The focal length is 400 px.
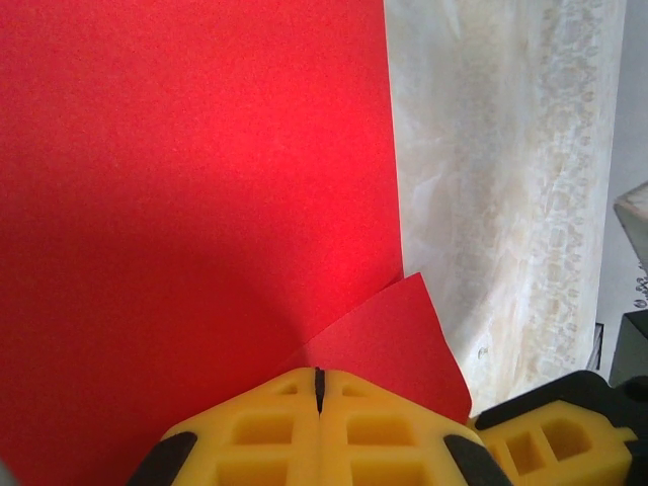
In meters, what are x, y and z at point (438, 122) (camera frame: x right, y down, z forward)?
(0.042, -0.043, 0.137)

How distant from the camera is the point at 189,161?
6.8cm

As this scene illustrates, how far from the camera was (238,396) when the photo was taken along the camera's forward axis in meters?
0.077

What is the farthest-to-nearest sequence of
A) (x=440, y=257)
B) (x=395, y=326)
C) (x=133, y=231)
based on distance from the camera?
(x=440, y=257) → (x=395, y=326) → (x=133, y=231)

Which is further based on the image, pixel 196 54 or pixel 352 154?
pixel 352 154

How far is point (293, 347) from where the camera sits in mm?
92

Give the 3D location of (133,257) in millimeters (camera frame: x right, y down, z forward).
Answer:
(-29, 2, 63)

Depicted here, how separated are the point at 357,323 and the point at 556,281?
0.906ft

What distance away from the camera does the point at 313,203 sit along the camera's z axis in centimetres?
9.3

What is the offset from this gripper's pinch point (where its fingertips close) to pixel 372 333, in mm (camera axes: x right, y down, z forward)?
(15, -9, 20)

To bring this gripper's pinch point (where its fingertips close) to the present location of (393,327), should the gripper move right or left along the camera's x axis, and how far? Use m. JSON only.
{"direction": "right", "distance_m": 0.023}

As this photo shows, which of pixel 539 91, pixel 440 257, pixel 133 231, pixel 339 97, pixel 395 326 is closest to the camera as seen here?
pixel 133 231

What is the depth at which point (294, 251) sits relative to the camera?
3.53 inches

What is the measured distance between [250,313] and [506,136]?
16.5 centimetres

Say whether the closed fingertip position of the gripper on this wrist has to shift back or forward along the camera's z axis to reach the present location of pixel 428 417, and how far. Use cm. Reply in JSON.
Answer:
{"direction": "back", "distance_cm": 2.4}

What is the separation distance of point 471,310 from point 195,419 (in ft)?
0.470

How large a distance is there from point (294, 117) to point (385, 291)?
2.27 inches

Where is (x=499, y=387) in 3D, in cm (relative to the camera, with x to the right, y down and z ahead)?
(10.5, 8.1, 22.8)

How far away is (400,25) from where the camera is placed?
0.372ft

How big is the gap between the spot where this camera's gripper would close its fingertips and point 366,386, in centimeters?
1.7

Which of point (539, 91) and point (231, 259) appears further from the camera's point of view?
point (539, 91)

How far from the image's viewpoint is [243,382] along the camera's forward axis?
0.083 meters

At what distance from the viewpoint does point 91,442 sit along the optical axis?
0.200 feet

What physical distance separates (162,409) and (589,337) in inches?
23.24

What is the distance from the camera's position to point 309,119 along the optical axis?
8.9 centimetres

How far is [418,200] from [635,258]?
0.600 m

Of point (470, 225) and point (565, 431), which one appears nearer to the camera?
point (565, 431)
